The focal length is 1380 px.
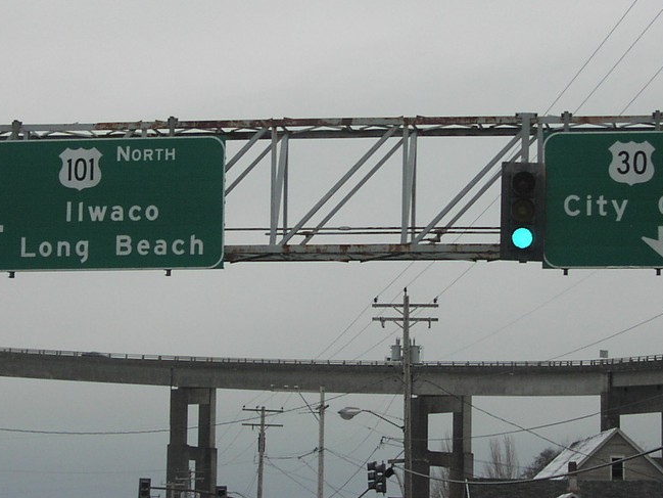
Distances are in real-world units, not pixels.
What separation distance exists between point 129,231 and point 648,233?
24.8ft

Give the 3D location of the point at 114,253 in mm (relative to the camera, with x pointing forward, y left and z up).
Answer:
(20422, 3216, -60)

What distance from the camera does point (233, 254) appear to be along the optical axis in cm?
2090

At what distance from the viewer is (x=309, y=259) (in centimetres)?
2106

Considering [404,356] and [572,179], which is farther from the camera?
[404,356]

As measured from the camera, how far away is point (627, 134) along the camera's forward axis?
20.4 meters

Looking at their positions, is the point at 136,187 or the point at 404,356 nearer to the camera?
the point at 136,187

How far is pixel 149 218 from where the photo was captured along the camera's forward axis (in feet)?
67.3

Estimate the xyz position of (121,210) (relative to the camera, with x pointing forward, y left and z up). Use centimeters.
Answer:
(2061, 315, 58)

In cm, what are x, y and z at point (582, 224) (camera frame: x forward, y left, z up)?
(2000, -363, 35)

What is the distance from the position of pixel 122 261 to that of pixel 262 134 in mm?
2899

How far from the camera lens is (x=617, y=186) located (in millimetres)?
20164

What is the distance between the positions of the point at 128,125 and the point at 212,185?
5.77ft

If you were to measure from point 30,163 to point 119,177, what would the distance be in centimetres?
148

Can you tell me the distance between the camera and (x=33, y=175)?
21.1m

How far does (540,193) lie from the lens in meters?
20.0

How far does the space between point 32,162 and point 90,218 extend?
4.67 ft

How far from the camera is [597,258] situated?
19.9 metres

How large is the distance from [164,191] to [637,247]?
22.9ft

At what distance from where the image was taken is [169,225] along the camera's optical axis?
20.5 m

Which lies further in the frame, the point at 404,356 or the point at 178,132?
the point at 404,356
